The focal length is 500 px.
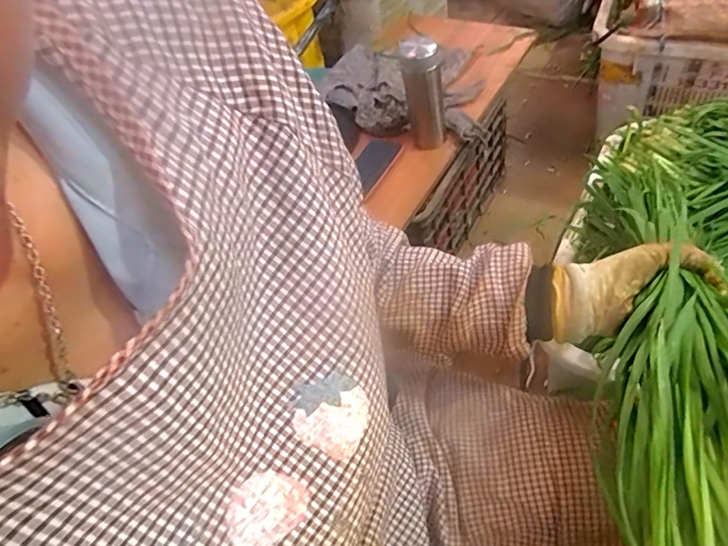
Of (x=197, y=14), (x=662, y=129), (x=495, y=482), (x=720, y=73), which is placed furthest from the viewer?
(x=720, y=73)

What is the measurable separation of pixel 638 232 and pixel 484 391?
0.691 ft

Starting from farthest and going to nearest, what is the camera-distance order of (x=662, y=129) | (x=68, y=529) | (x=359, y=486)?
(x=662, y=129) → (x=359, y=486) → (x=68, y=529)

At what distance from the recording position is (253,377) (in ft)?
0.81

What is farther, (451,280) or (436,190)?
(436,190)

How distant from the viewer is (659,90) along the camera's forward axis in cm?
100.9

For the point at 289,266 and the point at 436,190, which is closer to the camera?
the point at 289,266

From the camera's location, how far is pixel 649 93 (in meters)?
1.02

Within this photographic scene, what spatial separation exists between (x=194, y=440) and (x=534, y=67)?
1.73 m

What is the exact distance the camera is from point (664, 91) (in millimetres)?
1002

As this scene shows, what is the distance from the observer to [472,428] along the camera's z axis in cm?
43.9

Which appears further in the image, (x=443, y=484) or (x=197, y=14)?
(x=443, y=484)

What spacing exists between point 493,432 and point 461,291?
0.426ft

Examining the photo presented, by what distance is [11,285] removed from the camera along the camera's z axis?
0.18 metres

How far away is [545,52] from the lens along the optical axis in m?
1.63

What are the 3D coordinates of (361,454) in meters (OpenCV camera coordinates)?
(0.000, 0.099, 0.271)

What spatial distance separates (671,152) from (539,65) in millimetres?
1123

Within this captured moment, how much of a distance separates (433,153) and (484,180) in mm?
272

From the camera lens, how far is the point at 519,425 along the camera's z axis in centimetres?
42.1

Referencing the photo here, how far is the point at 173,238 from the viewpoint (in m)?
0.20

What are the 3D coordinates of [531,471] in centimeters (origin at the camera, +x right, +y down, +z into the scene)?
(13.9, 16.4, 39.2)

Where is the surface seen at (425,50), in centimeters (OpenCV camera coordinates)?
(11.2, -38.9, 87.0)

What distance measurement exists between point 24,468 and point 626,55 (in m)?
1.17
